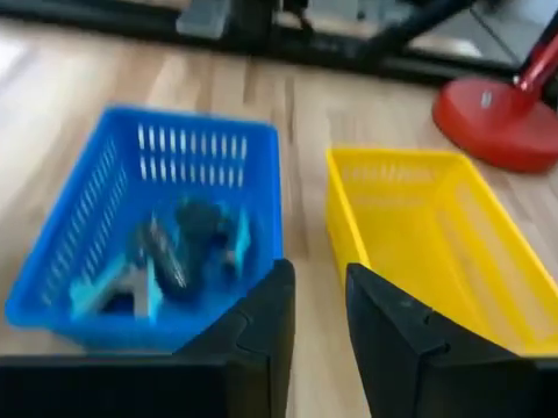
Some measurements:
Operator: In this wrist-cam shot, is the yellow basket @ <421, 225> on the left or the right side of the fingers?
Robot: right
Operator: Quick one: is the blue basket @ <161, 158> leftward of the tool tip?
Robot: yes
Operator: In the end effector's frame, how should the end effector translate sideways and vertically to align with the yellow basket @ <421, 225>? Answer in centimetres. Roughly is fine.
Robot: right: 10cm / down: 6cm
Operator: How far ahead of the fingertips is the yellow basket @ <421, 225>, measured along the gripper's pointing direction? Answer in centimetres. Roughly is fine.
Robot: 18cm
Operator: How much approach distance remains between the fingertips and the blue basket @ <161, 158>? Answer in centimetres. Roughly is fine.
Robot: 17cm
